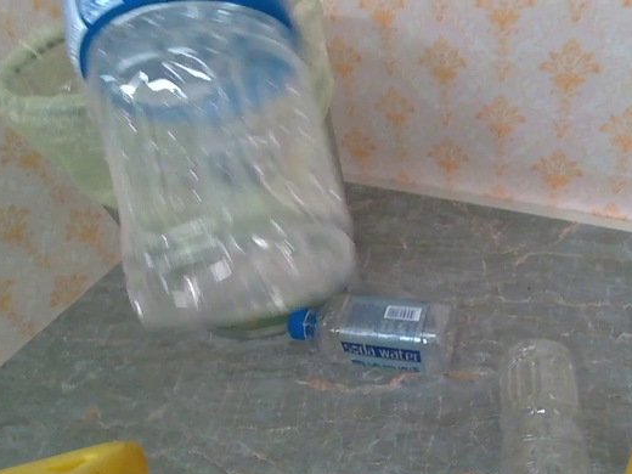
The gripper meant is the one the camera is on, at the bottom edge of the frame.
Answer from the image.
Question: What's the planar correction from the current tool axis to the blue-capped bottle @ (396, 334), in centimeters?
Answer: right by 0.9cm, down by 14.8cm

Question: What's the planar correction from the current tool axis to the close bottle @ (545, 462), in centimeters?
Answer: right by 10.8cm, down by 17.7cm

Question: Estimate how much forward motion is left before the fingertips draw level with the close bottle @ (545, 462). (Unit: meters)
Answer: 0.170m

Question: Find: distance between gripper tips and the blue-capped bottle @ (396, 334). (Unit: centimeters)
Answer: 32.6cm

